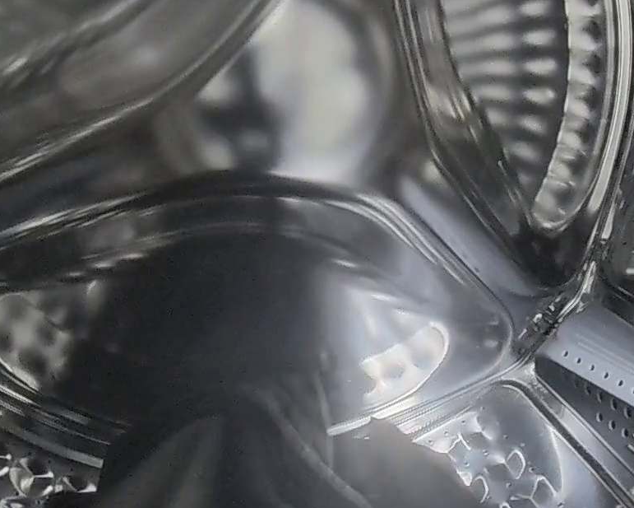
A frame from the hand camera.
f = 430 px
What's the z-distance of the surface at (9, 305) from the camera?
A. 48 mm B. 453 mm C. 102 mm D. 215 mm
D. 215 mm
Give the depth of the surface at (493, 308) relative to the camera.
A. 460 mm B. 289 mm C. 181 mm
B. 289 mm
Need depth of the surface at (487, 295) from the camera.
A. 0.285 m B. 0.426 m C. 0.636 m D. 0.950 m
A. 0.285 m
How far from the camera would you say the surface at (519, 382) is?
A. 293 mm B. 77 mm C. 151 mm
A. 293 mm
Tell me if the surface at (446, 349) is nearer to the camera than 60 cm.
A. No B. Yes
B. Yes
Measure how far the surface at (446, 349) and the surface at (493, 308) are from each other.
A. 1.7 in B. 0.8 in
A. 1.7 in
